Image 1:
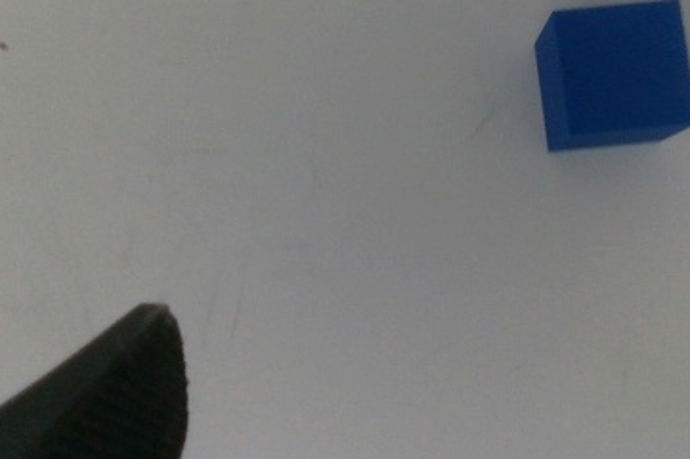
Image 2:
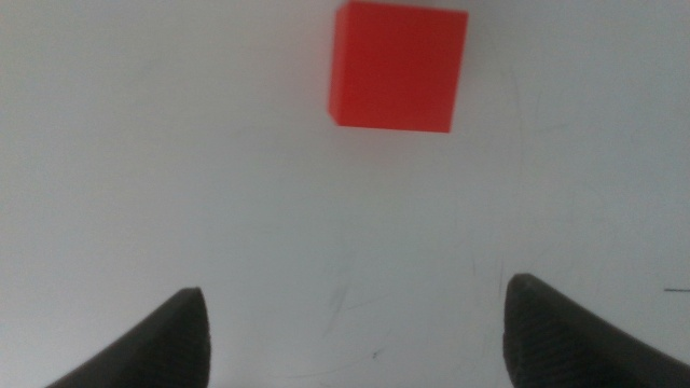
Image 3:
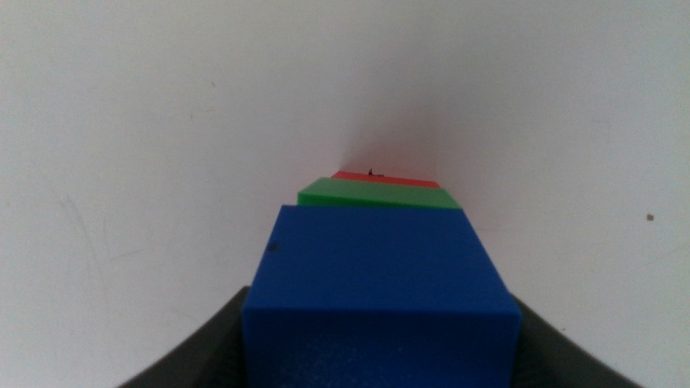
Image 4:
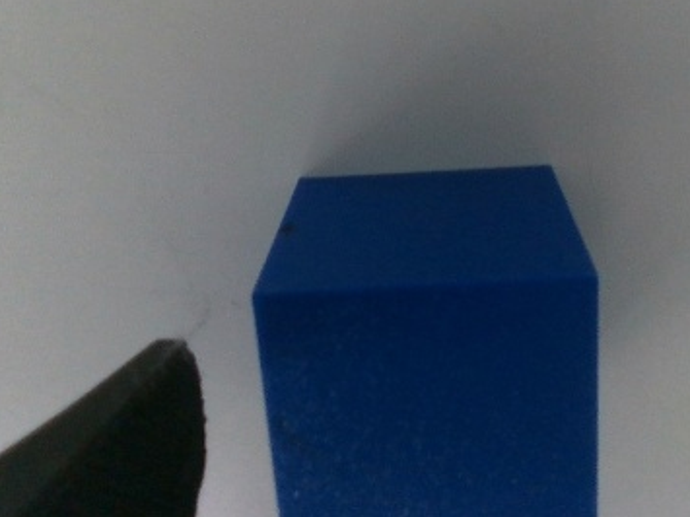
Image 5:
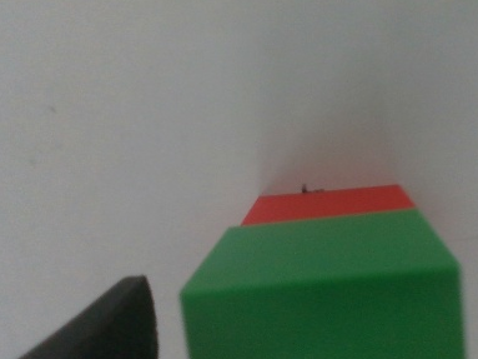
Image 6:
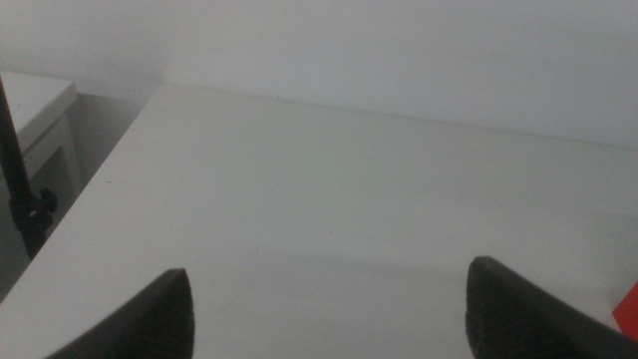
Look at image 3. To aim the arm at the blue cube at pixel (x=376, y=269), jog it 0.1 cm right and 1.3 cm up.
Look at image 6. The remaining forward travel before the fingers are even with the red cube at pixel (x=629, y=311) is 20.8 cm.
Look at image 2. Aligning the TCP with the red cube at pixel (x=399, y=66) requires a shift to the right.
